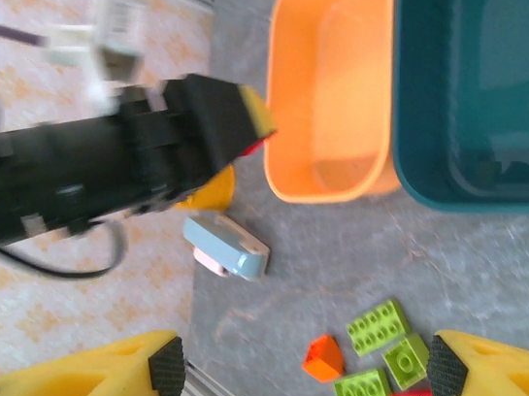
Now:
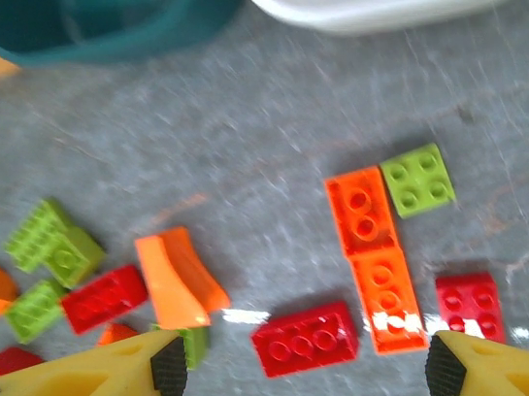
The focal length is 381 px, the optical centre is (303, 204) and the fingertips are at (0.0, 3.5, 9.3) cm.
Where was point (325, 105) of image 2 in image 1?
out of view
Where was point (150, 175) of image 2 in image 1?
[506, 309]
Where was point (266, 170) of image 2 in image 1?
out of view
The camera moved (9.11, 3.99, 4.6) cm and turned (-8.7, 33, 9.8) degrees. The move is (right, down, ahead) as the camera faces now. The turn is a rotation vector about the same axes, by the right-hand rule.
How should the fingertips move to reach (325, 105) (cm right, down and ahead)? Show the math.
In image 1: out of view, so can't triangulate
Depth by eye ≈ 23.3 cm
Right of the camera = (x - centre x) * depth / focal length = (325 - 303) * 23.3 / 381 = 1.3 cm
Down from the camera = (y - centre y) * depth / focal length = (105 - 204) * 23.3 / 381 = -6.1 cm
Offset = (right, down, depth) - fingertips = (1.3, -6.1, 23.3) - (0.0, 3.5, 9.3) = (1.3, -9.6, 14.0) cm
Between the fingers? no
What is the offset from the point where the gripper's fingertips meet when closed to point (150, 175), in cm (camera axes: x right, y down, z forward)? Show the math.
In image 1: (506, 309)
Lens distortion: small
With the camera's turn undone = (506, 309) rotated by (8.7, -33, -9.8) degrees = (277, 226)
Shift in x = 277 - 150 = 127 px
Pixels from centre = 277 - 303 = -26 px
Depth = (focal length * move right - pixels from centre * move ahead) / shift = (381 * 9.11 - (-26) * 4.6) / 127 = (3470.91 - (-119.6)) / 127 = 3590.51 / 127 = 28.3 cm
Right of the camera = (x - centre x) * depth / focal length = (150 - 303) * 28.3 / 381 = -11.4 cm
Down from the camera = (y - centre y) * depth / focal length = (175 - 204) * 28.3 / 381 = -2.2 cm
Offset = (right, down, depth) - fingertips = (-11.4, -2.2, 28.3) - (0.0, 3.5, 9.3) = (-11.4, -5.7, 19.0) cm
Between the fingers? no
